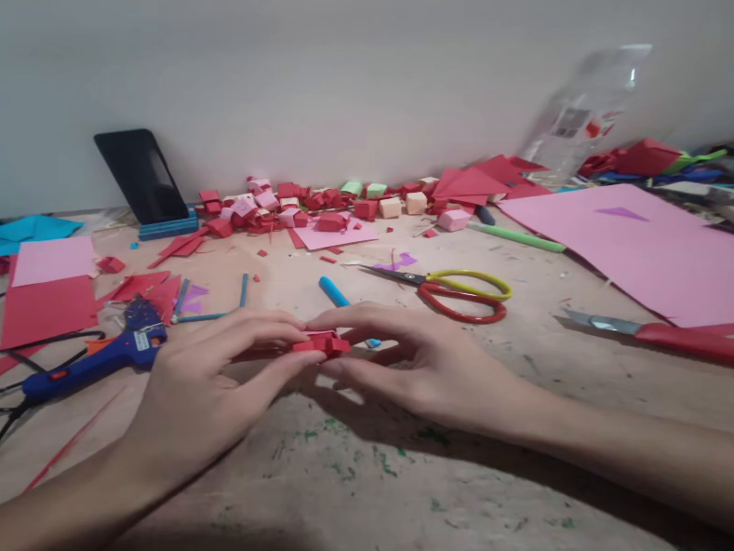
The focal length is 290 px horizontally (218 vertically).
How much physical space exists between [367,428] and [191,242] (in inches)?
14.77

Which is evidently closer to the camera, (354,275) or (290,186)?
(354,275)

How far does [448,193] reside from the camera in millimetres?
489

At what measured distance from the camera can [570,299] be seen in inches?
13.93

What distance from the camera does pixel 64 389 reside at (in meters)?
0.190

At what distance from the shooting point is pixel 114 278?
0.315 meters

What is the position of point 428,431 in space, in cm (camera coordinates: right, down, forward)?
(4.2, 15.1, 22.3)

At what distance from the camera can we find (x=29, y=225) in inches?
14.18

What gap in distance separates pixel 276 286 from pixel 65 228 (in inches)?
15.68

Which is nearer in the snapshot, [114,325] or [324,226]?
[114,325]

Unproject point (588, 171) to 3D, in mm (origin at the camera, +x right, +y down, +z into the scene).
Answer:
(363, -235, 595)

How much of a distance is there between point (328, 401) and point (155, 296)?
242mm

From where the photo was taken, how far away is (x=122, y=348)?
8.59 inches

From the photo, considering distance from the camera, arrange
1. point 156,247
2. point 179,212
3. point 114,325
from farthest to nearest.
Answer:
1. point 179,212
2. point 156,247
3. point 114,325

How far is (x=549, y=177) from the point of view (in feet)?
1.748

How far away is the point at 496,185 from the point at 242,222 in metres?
0.404

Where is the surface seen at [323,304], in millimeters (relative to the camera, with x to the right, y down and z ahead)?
(-49, 42, 317)

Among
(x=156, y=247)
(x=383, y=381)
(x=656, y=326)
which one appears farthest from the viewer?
(x=156, y=247)

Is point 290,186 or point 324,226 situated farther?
point 290,186

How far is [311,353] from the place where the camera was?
0.186 meters

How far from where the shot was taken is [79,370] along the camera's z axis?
0.639 feet

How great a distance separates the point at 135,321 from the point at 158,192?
286 mm

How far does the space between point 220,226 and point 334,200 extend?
18.5cm
